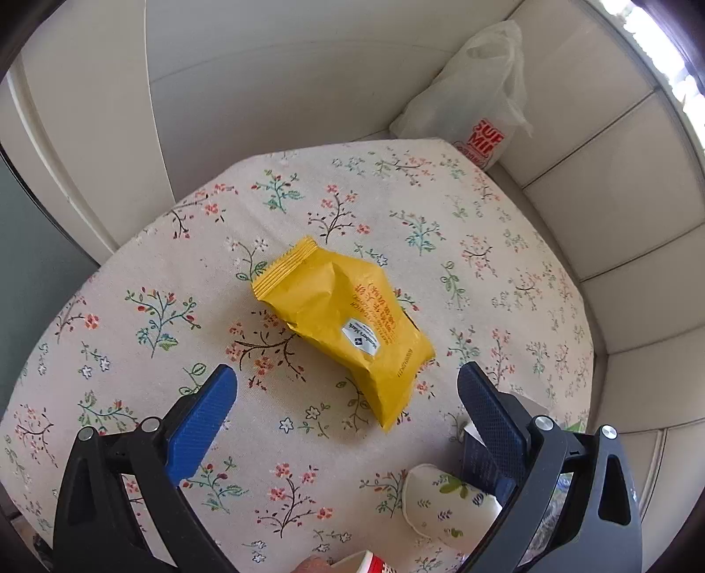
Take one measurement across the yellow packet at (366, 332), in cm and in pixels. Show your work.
True size ≈ 11.4 cm
Edges: (287, 251), (413, 380)
Size in pixels = √((413 - 287)² + (380 - 251)²) = 180 px
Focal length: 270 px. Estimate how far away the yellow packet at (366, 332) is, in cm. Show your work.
Depth = focal length × true size / size in pixels = 270 × 11.4 / 180 = 17.1 cm
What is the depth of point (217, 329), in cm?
15.5
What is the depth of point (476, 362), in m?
0.216
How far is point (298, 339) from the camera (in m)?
0.172
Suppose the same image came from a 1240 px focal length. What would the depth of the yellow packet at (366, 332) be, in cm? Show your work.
Depth = focal length × true size / size in pixels = 1240 × 11.4 / 180 = 78.5 cm
